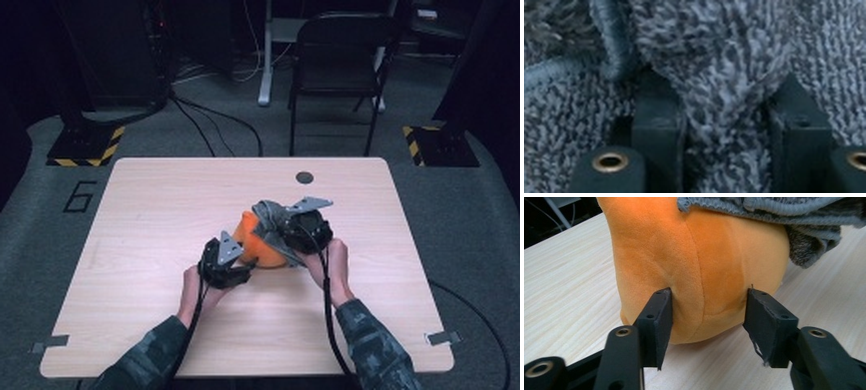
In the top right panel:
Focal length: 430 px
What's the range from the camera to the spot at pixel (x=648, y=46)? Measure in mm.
80
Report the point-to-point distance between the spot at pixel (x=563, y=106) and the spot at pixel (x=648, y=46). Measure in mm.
24
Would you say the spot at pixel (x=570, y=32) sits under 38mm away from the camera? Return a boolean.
False
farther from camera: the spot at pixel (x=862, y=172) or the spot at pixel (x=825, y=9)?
spot at pixel (x=825, y=9)
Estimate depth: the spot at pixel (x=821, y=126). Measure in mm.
77
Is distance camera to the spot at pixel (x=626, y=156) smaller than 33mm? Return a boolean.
False
